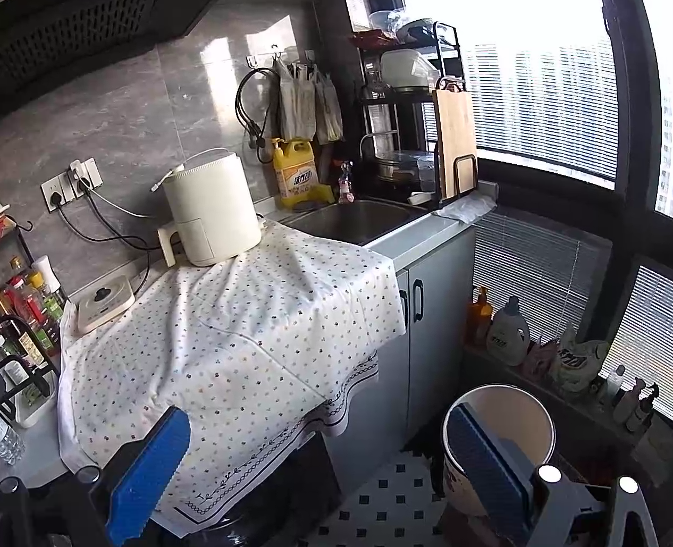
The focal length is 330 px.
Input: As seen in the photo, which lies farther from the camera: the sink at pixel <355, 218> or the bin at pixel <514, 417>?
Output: Between the sink at pixel <355, 218> and the bin at pixel <514, 417>, the object deeper in the scene is the sink.
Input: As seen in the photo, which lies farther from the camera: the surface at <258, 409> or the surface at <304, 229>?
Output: Between the surface at <258, 409> and the surface at <304, 229>, the object deeper in the scene is the surface at <304, 229>.
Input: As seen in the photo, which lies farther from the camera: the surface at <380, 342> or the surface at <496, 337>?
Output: Between the surface at <380, 342> and the surface at <496, 337>, the object deeper in the scene is the surface at <496, 337>.
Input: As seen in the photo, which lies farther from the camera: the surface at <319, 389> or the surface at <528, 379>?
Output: Between the surface at <319, 389> and the surface at <528, 379>, the object deeper in the scene is the surface at <528, 379>.
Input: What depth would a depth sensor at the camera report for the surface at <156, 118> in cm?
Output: The surface at <156, 118> lies at roughly 77.0 cm from the camera.
